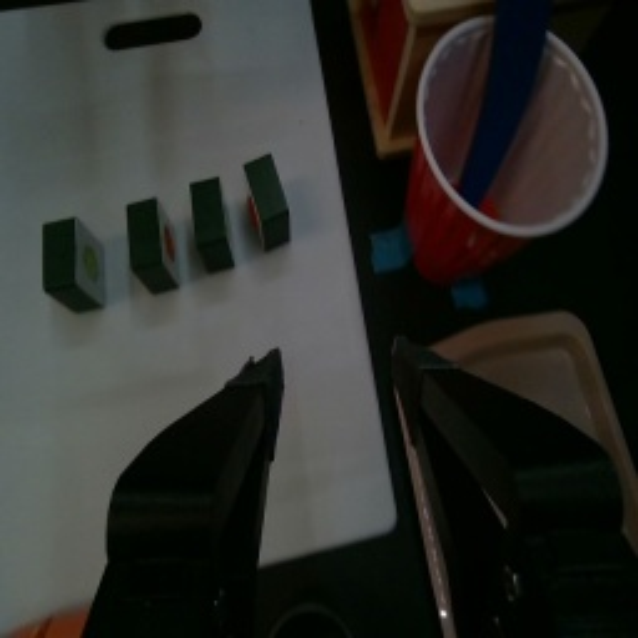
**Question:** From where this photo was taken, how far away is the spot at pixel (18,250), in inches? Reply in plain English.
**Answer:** Along the camera's viewing axis, the spot at pixel (18,250) is 11.3 in out.

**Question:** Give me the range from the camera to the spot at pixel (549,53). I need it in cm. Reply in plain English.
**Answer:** The spot at pixel (549,53) sits 21.7 cm from the camera.

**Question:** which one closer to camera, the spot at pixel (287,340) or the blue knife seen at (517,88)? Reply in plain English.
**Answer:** In this photo, of the spot at pixel (287,340) and the blue knife seen at (517,88), the one closer to the camera is the blue knife seen at (517,88).

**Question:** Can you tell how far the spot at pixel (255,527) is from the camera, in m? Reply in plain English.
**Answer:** From where the picture was taken, the spot at pixel (255,527) is about 0.107 m away.

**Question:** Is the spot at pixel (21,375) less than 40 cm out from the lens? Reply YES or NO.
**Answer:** YES

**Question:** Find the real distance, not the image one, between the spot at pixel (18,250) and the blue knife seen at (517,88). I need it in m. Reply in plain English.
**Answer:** The estimated distance from the blue knife seen at (517,88) to the spot at pixel (18,250) is 0.348 m.

